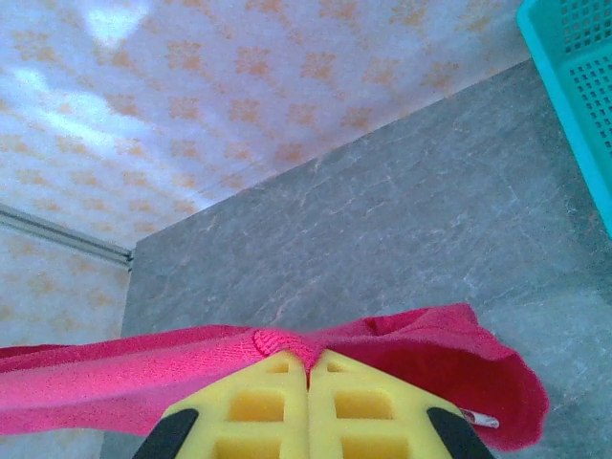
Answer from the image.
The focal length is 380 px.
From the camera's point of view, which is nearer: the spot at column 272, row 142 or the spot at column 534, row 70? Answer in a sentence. Pretty sure it's the spot at column 534, row 70.
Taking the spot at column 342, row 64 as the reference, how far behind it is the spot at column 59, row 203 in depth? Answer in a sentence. The spot at column 59, row 203 is farther by 23.7 cm.
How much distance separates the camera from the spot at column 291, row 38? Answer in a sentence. I'd say 50.1 cm.
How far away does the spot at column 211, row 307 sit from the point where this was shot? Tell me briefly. Estimated at 70.4 cm.
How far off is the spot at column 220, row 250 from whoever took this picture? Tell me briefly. Somewhere near 75.2 cm.
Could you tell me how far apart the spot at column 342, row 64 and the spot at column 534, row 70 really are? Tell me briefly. Roughly 27.1 cm.
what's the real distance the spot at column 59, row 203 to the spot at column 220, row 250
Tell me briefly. Looks like 36.1 cm.
